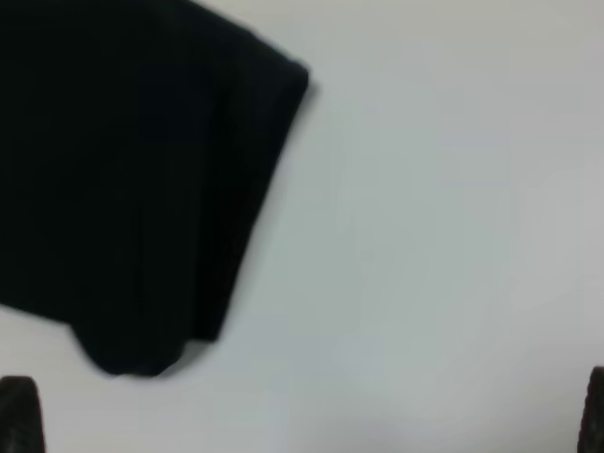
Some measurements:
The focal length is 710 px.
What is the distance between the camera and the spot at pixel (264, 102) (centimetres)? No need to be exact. 31 cm
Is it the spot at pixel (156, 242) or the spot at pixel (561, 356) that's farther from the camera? The spot at pixel (561, 356)
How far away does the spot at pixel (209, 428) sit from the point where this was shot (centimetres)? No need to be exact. 32 cm
